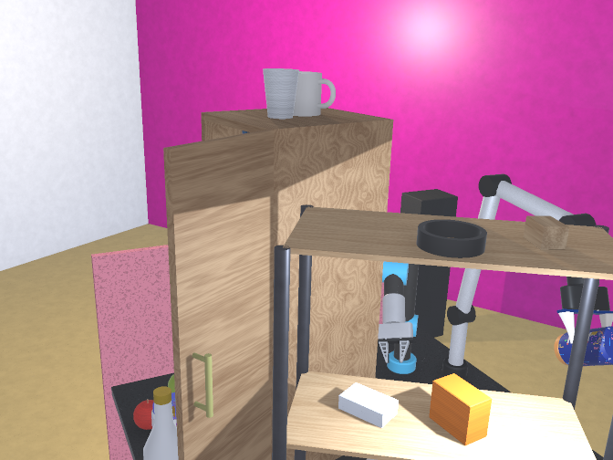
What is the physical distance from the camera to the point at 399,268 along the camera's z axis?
1.434m

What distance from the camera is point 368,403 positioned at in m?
0.938

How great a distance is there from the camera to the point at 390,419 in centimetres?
94.1

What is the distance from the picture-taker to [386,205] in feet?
3.941

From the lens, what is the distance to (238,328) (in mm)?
1009

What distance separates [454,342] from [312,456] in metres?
0.557

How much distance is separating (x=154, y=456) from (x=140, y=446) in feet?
1.157

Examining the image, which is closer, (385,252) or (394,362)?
(385,252)

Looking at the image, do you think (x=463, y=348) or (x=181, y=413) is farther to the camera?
(x=463, y=348)

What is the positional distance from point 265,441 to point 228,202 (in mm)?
508

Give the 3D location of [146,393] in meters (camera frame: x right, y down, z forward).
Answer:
(-0.411, 0.420, 1.541)

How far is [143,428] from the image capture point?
138.5cm

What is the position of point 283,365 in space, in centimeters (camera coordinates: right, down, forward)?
(-3.2, 18.8, 83.1)

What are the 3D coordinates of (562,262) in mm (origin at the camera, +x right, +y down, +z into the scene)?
(328, 41, 763)

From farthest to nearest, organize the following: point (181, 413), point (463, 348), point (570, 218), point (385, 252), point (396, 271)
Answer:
point (463, 348), point (396, 271), point (570, 218), point (181, 413), point (385, 252)

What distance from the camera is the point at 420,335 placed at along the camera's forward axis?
1.879m

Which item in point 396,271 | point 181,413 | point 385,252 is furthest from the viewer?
point 396,271

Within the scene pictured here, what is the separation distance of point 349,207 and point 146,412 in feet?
2.247

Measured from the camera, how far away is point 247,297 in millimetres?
1013

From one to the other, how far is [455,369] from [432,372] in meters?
0.070

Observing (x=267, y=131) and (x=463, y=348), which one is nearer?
(x=267, y=131)

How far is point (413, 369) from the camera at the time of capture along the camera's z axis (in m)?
1.665

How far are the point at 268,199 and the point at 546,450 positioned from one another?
0.577 meters
